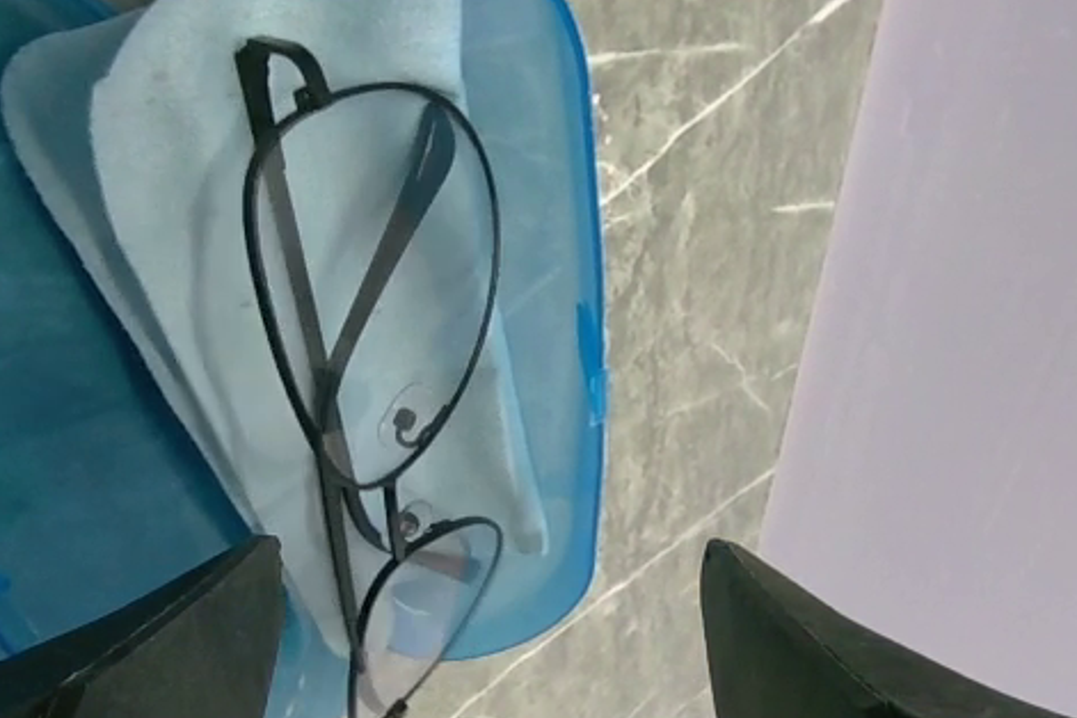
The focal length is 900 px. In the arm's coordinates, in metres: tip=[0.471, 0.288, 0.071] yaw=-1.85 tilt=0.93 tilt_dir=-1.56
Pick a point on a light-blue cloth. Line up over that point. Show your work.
Light-blue cloth: pixel (122, 110)
Where the gripper would land: (347, 484)
Gap right in the image ≈ -0.027 m
Gap up in the image ≈ 0.075 m
Image right, in the arm's axes = (cos(yaw), sin(yaw)) = (cos(-1.85), sin(-1.85)) = (-0.276, -0.961)
Image up, in the arm's axes = (-sin(yaw), cos(yaw)) = (0.961, -0.276)
Move = gap right × image right + gap up × image up = -0.027 × (-0.276, -0.961) + 0.075 × (0.961, -0.276) = (0.080, 0.005) m
New position = tip + move = (0.471, 0.288) + (0.080, 0.005) = (0.551, 0.293) m
Length of the move = √(0.080² + 0.005²) = 0.080 m
Already lined up (within 0.02 m)? 0.080 ≥ 0.02, so no
